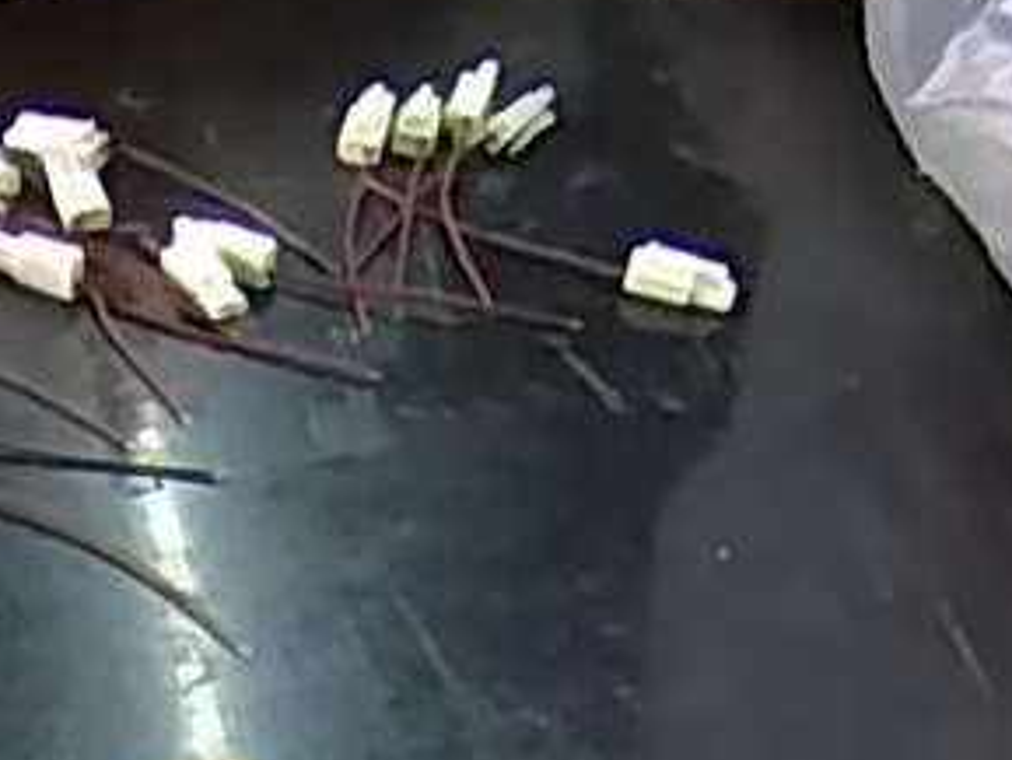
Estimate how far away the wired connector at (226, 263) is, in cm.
48.2
